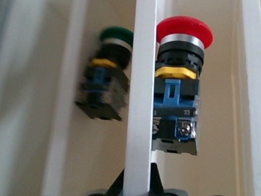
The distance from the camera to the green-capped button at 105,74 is 22cm.
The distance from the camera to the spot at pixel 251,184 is 16cm.
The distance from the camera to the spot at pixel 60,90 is 21cm.
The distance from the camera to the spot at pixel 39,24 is 27cm.
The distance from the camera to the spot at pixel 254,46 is 17cm.
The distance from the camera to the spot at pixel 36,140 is 26cm.
